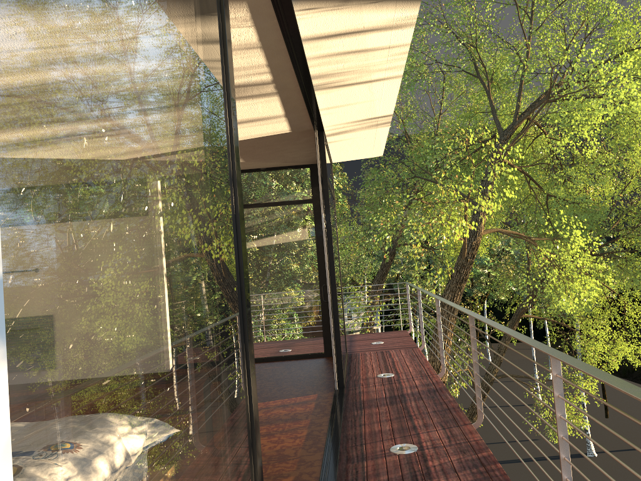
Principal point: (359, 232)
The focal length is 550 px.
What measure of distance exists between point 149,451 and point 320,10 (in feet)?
8.91

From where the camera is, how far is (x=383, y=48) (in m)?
3.69

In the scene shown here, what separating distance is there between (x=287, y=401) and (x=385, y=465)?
189 cm

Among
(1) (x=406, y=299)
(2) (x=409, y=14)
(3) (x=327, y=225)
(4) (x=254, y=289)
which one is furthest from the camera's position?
(1) (x=406, y=299)

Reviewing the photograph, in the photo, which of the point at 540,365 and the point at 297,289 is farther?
the point at 297,289

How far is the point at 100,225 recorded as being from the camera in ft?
1.61

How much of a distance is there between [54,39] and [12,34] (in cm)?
6

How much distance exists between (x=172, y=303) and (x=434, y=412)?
385 centimetres

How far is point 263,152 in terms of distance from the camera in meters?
5.79

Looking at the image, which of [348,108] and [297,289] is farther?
[297,289]

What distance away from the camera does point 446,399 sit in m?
4.54

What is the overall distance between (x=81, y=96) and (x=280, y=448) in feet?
11.7

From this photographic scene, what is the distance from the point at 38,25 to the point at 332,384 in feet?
17.5

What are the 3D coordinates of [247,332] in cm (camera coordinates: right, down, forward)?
(-21, 19, 105)

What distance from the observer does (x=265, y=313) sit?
7.09 metres

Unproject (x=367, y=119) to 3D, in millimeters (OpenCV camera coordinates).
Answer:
(80, -1122, 5499)

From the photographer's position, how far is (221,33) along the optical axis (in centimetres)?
106

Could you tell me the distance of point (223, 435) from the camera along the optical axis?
33.1 inches

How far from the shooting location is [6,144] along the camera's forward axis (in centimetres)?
36

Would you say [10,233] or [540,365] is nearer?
[10,233]

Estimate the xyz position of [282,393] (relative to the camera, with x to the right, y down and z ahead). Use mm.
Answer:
(-729, 1533, 5256)

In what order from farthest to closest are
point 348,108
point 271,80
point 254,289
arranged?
1. point 254,289
2. point 348,108
3. point 271,80

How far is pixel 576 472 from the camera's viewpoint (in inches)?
1059
